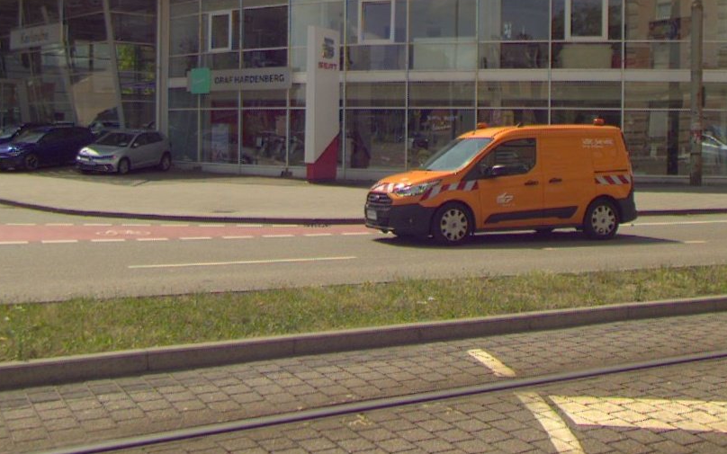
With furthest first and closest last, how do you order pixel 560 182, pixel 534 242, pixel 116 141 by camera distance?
pixel 116 141 > pixel 560 182 > pixel 534 242

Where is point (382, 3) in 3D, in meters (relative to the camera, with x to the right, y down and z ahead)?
(0.71, -7.90, 32.02)

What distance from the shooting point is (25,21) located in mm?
34817

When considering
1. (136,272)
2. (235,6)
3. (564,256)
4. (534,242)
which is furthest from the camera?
(235,6)

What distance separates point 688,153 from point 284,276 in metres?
19.7

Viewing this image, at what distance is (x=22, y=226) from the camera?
14.4 m

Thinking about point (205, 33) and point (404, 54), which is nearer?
point (404, 54)

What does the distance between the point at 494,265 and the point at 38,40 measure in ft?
114

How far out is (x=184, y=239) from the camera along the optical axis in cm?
1296

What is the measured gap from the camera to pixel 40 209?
18005 millimetres

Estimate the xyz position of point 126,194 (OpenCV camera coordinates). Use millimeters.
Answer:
(-5669, -741, 20939)

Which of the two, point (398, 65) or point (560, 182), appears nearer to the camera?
point (560, 182)

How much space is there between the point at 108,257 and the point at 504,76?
63.5 ft

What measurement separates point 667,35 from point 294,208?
1724cm

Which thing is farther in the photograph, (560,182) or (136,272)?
(560,182)

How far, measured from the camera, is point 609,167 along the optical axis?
47.2 feet

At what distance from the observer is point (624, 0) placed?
30.6m

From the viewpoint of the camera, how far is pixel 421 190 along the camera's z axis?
1349 cm

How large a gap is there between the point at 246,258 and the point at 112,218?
6499 millimetres

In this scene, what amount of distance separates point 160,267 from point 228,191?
12.2m

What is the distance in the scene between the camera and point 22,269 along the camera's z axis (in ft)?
32.5

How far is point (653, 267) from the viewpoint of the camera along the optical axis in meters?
9.37

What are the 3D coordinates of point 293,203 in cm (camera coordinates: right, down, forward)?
(-153, -51, 1930)
